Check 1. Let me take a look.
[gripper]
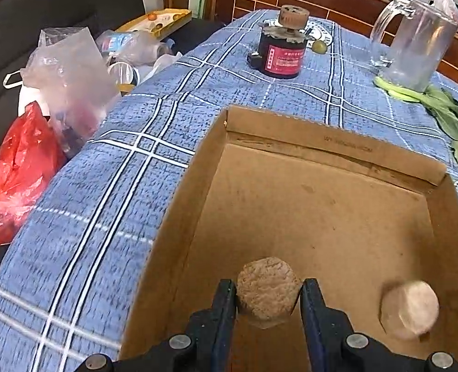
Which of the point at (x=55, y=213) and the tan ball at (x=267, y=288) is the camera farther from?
the point at (x=55, y=213)
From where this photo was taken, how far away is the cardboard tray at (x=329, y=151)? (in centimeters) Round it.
22 cm
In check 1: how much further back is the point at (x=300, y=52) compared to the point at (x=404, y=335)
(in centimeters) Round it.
18 cm
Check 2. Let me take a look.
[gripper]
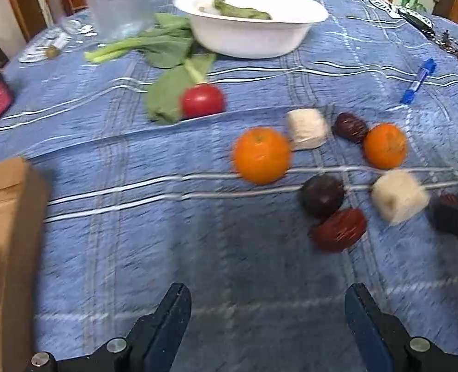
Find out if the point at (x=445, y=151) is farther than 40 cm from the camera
no
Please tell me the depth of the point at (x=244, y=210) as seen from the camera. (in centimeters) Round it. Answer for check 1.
20 cm
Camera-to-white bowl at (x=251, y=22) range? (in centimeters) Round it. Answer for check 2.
21 cm
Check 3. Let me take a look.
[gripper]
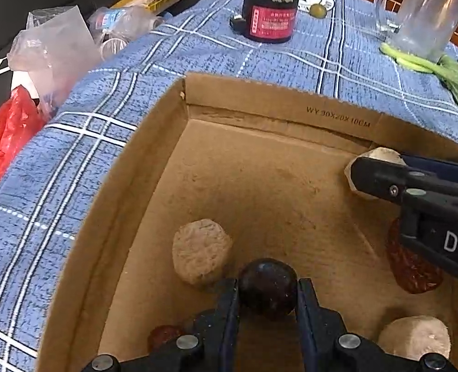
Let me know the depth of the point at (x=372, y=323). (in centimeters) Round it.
12 cm
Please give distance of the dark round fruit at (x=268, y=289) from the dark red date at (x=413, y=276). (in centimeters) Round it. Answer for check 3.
8 cm
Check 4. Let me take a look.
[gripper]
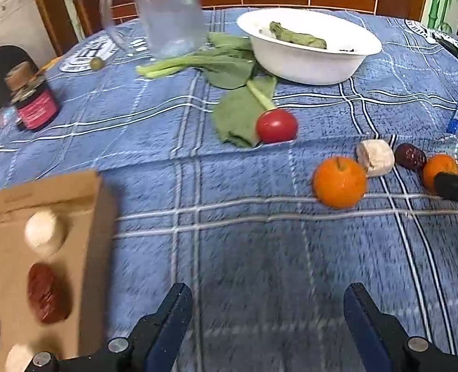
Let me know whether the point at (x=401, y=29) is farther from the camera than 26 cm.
yes
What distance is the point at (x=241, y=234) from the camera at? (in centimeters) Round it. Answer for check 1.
18 cm
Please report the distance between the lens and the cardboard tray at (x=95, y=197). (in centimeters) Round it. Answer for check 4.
17 cm
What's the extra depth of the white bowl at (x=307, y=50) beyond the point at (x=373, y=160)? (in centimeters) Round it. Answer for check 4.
4 cm
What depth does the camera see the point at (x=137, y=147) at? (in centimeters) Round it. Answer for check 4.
23 cm
